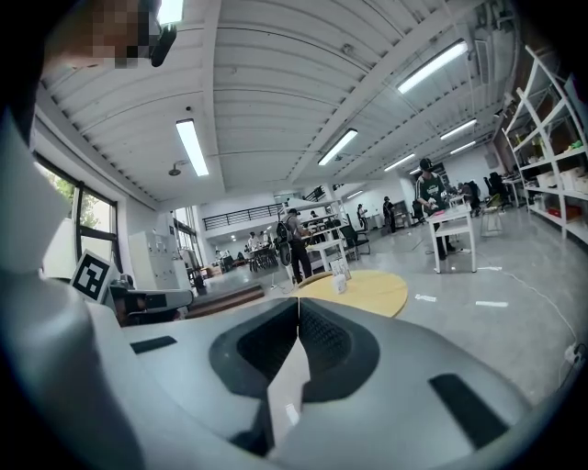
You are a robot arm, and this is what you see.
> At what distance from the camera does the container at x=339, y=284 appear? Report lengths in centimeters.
About 64 cm.
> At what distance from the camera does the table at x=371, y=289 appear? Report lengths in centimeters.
About 59 cm.
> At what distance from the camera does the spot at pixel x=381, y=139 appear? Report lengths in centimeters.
About 298 cm.
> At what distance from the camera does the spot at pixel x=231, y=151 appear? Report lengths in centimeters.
About 225 cm.
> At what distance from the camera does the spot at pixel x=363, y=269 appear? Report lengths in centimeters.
About 275 cm.
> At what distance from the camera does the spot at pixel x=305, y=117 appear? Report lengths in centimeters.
About 194 cm.
